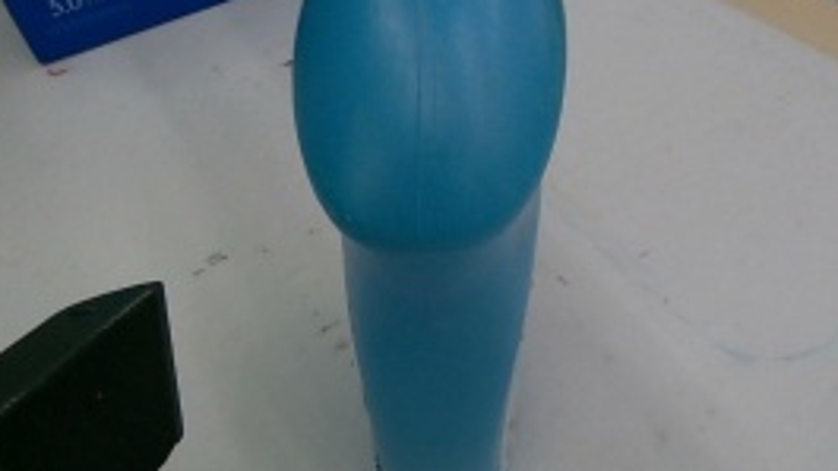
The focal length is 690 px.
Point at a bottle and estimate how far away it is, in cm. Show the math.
Position in the image: (434, 203)
Edge pixels: (320, 200), (539, 200)
Size in the image = 539 - 320 = 219 px
True size: about 4.0 cm
Depth = focal length * true size / size in the image = 690 * 4.0 / 219 = 12.6 cm
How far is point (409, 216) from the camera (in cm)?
11.8
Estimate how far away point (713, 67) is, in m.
0.381
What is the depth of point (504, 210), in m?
0.122
